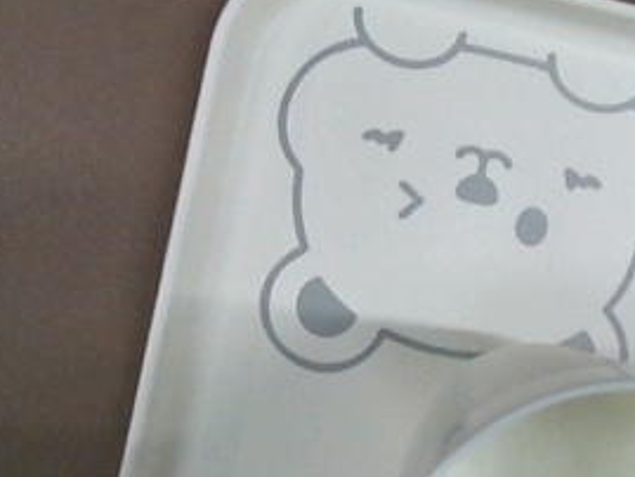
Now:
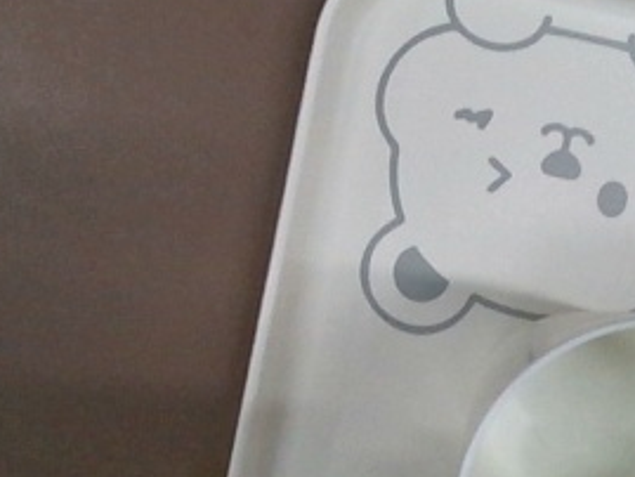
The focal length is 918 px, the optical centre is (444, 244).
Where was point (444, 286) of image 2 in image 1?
[352, 320]
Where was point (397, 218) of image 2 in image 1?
[301, 246]
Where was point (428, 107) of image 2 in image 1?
[334, 127]
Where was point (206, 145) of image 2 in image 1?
[91, 166]
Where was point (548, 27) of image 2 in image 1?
[463, 44]
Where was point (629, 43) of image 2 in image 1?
[548, 62]
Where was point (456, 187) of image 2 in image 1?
[365, 213]
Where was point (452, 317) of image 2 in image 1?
[360, 353]
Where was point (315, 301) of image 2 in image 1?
[209, 336]
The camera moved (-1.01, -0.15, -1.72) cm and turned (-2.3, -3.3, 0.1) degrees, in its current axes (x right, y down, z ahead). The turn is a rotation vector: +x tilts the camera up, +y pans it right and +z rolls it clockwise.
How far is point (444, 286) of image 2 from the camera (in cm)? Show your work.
Match in image 1: (352, 320)
Lens distortion: small
Without the rotation = (352, 320) rotated by (2.3, 3.3, -0.1) degrees = (405, 283)
Disparity in x = 405 − 444 = -39 px
Pixels from centre = 405 − 444 = -39 px
Depth = (focal length × move right − pixels from centre × move ahead) ÷ disparity = (918 × (-1.01) − (-39) × (-1.72)) ÷ (-39) = (-927.18 − 67.08) ÷ (-39) = -994.26 ÷ (-39) = 25.5 cm
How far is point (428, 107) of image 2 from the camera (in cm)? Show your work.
Match in image 1: (334, 127)
Lens distortion: small
Without the rotation = (334, 127) rotated by (2.3, 3.3, -0.1) degrees = (387, 90)
Disparity in x = 387 − 428 = -41 px
Pixels from centre = 387 − 444 = -57 px
Depth = (focal length × move right − pixels from centre × move ahead) ÷ disparity = (918 × (-1.01) − (-57) × (-1.72)) ÷ (-41) = (-927.18 − 98.04) ÷ (-41) = -1025.22 ÷ (-41) = 25.0 cm
